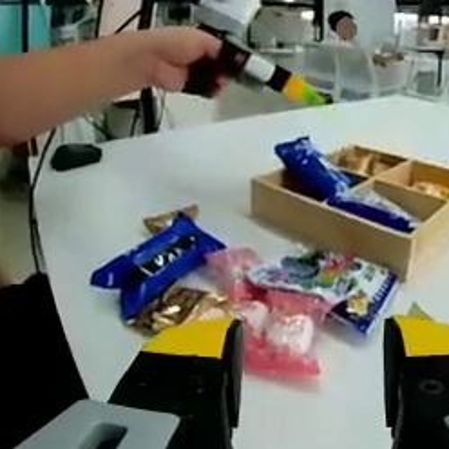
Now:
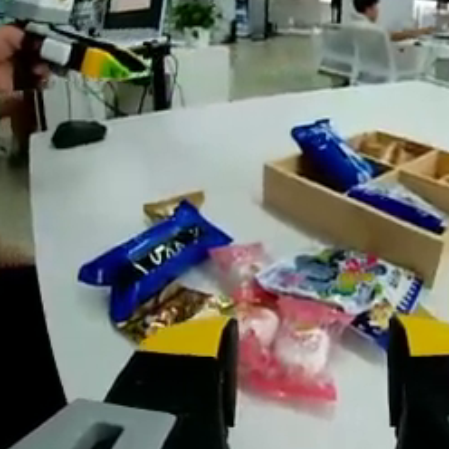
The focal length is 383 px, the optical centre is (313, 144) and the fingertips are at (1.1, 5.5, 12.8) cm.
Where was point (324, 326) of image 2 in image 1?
[307, 312]
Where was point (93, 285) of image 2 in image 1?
[104, 288]
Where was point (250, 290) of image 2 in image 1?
[242, 286]
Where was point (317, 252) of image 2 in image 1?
[301, 254]
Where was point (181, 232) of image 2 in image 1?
[180, 240]
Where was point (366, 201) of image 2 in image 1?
[343, 208]
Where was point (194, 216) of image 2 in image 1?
[190, 226]
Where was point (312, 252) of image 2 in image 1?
[296, 254]
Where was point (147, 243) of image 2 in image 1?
[150, 250]
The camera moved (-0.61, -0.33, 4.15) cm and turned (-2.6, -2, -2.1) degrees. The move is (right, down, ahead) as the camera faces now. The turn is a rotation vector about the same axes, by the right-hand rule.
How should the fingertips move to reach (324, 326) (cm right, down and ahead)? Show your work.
Match in image 1: (307, 312)
Lens distortion: large, but it has little effect on this depth
Without the rotation = (307, 312) rotated by (2.6, 2, 2.1) degrees = (315, 292)
Disparity in y = 292 - 326 = -34 px
Pixels from centre = 292 - 144 = 148 px
Depth = (focal length · move down - pixels from centre · move ahead) / disparity = (383 · (-0.33) - 148 · 4.15) / (-34) = (-126.39 - 614.2) / (-34) = -740.59 / (-34) = 21.8 cm
Right of the camera ≈ 0.6 cm
Down from the camera ≈ 11.3 cm
From the fingertips = (right, down, depth) - fingertips = (0.6, 11.3, 21.8) - (1.1, 5.5, 12.8) = (-0.5, 5.8, 9.0) cm
Between the fingers? no
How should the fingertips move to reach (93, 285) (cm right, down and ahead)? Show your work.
Match in image 1: (104, 288)
Lens distortion: large, but it has little effect on this depth
Without the rotation = (104, 288) rotated by (2.6, 2, 2.1) degrees = (119, 259)
Disparity in x = 119 - 93 = 26 px
Pixels from centre = 119 - 313 = -194 px
Depth = (focal length · move right - pixels from centre · move ahead) / disparity = (383 · (-0.61) - (-194) · 4.15) / 26 = (-233.63 - (-805.1)) / 26 = 571.47 / 26 = 22.0 cm
Right of the camera ≈ -15.3 cm
Down from the camera ≈ 9.7 cm
From the fingertips = (right, down, depth) - fingertips = (-15.3, 9.7, 22.0) - (1.1, 5.5, 12.8) = (-16.4, 4.2, 9.2) cm
Between the fingers? no
